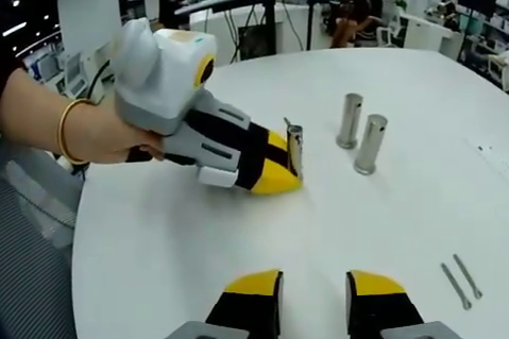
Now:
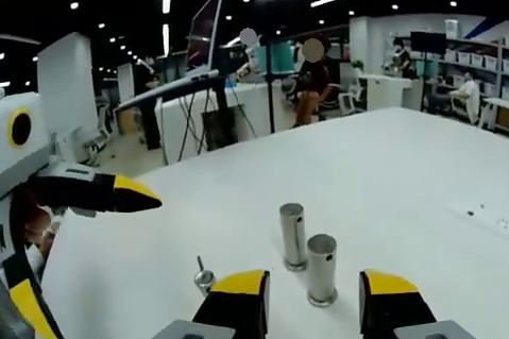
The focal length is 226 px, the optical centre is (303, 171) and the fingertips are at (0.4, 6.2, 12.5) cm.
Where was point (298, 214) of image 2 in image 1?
[358, 100]
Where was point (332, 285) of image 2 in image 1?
[374, 160]
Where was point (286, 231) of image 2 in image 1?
[347, 114]
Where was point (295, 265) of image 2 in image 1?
[346, 143]
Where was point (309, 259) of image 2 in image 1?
[360, 138]
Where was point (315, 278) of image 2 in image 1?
[363, 151]
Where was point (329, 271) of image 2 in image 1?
[377, 146]
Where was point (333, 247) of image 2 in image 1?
[385, 124]
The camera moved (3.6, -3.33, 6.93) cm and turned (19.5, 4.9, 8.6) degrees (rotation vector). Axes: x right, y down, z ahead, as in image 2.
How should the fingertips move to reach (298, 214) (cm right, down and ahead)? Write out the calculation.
In image 1: (358, 100)
Lens distortion: too large to triangulate
Depth by eye ≈ 17.4 cm
Right of the camera = (x - centre x) × depth / focal length = (298 - 303) × 17.4 / 226 = -0.4 cm
Down from the camera = (y - centre y) × depth / focal length = (214 - 171) × 17.4 / 226 = 3.3 cm
Offset = (right, down, depth) - fingertips = (-0.4, 3.3, 17.4) - (0.4, 6.2, 12.5) = (-0.8, -2.9, 4.9) cm
Between the fingers? no
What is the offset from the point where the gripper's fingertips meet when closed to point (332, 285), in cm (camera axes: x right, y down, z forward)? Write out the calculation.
In image 1: (374, 160)
Lens distortion: too large to triangulate
Depth by eye ≈ 15.5 cm
Right of the camera ≈ 2.2 cm
Down from the camera ≈ 8.6 cm
Offset = (right, down, depth) - fingertips = (2.2, 8.6, 15.5) - (0.4, 6.2, 12.5) = (1.8, 2.4, 3.0) cm
Between the fingers? no
